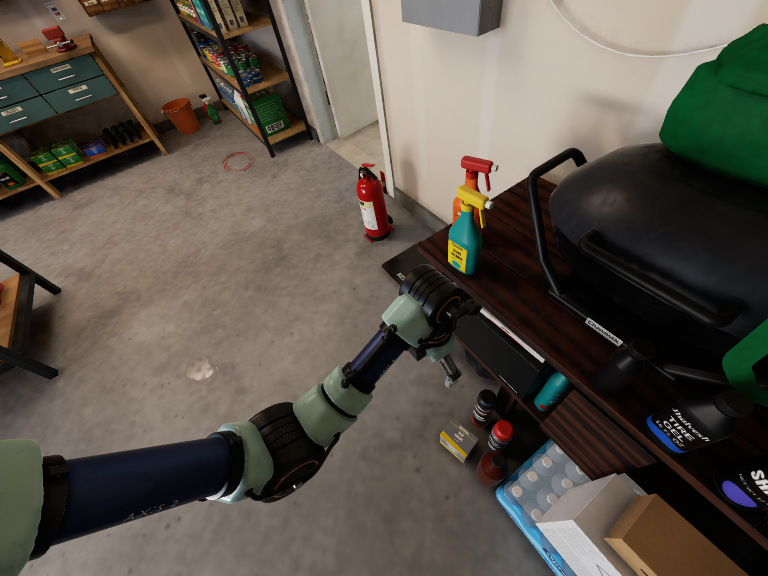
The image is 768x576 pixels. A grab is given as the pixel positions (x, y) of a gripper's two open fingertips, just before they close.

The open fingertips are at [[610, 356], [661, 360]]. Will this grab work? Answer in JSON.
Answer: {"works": true}

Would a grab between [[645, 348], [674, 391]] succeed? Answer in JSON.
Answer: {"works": false, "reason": "slips"}

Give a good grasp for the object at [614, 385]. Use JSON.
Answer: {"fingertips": [[617, 345], [648, 368]]}

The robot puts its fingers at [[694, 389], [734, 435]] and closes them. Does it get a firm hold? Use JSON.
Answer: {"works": true}

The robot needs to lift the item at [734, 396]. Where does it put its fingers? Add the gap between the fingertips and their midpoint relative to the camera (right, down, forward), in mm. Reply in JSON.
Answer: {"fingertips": [[704, 393], [737, 426]], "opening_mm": 49, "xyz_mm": [486, 175, 455]}

